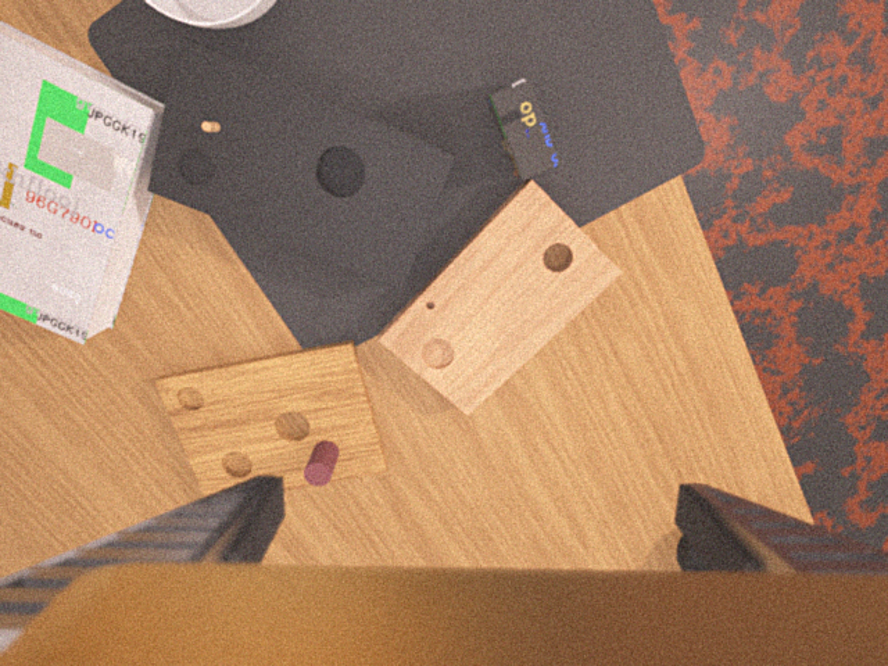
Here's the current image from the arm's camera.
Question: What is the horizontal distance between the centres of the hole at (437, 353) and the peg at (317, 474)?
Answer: around 13.4 cm

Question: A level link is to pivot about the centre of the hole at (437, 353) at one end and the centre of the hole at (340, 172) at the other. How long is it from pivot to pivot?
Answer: around 14.9 cm

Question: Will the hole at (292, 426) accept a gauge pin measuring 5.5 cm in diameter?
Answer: no

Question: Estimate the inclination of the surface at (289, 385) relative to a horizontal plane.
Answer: around 0 deg

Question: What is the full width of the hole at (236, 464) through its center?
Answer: around 2.6 cm

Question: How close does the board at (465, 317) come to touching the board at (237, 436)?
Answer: around 2.3 cm

